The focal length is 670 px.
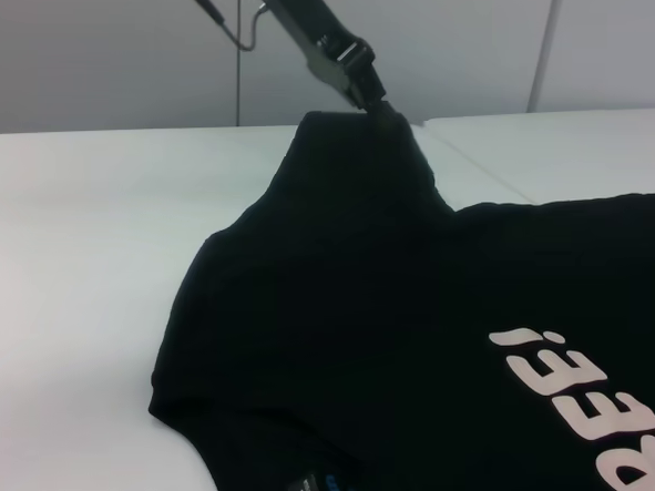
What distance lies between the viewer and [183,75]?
2.754 ft

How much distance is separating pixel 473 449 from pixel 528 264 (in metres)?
0.212

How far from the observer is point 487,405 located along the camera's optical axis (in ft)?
1.230

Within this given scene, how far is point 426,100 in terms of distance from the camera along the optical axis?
91.0cm

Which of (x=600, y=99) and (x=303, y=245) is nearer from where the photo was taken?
(x=303, y=245)

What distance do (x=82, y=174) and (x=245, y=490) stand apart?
1.330ft

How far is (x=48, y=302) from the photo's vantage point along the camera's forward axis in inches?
17.03

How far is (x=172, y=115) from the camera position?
0.859 m

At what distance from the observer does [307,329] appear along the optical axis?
0.421 m

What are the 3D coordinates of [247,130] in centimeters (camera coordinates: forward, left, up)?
(76.7, 9.1, 13.2)

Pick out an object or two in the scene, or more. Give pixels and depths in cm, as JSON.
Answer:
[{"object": "vertical panel joint", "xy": [549, 39], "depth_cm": 90.2}, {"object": "plain grey-white wall", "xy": [100, 55], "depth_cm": 80.6}]

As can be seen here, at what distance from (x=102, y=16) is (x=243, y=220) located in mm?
394

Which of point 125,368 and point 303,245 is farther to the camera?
point 303,245

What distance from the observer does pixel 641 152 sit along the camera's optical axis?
31.53 inches

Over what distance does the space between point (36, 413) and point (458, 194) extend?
426 millimetres

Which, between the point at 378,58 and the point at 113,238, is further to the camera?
the point at 378,58

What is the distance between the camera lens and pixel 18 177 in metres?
0.600

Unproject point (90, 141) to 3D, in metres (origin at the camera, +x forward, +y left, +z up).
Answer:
(0.694, 0.243, 0.107)
